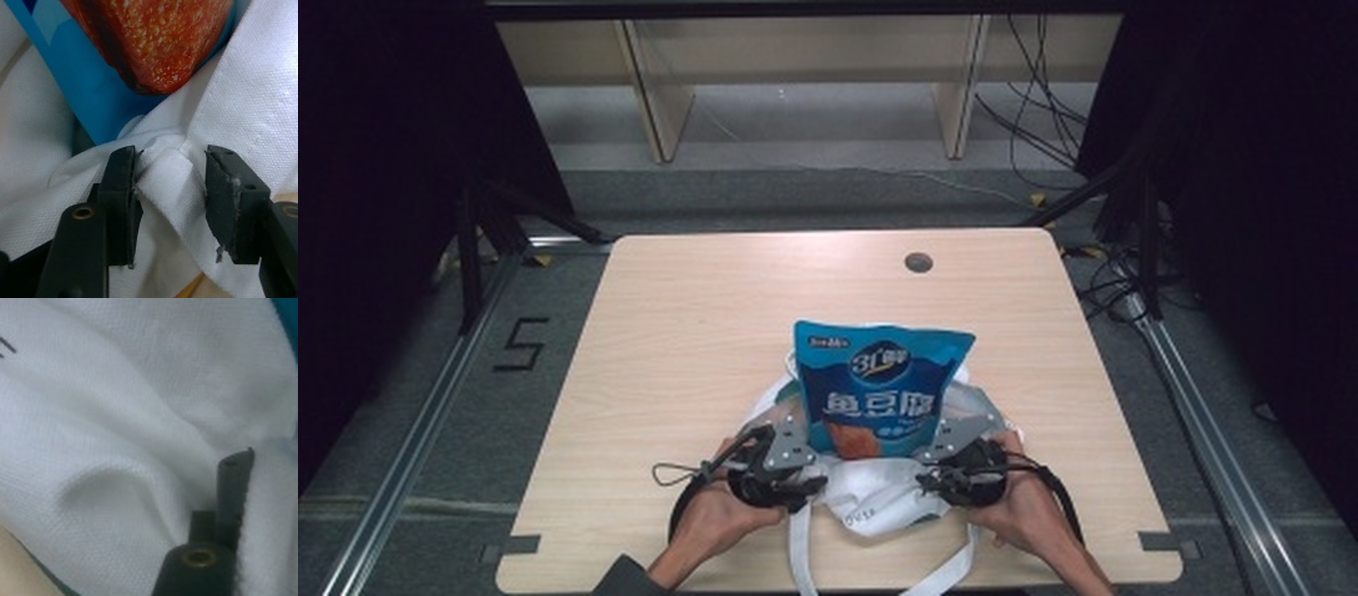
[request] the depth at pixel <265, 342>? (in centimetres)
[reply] About 10.3 cm
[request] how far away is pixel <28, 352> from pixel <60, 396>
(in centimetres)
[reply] About 1.5 cm
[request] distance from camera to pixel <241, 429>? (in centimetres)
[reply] About 11.7 cm
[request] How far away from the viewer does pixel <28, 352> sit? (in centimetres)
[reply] About 13.0 cm
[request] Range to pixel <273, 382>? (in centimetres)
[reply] About 10.9 cm
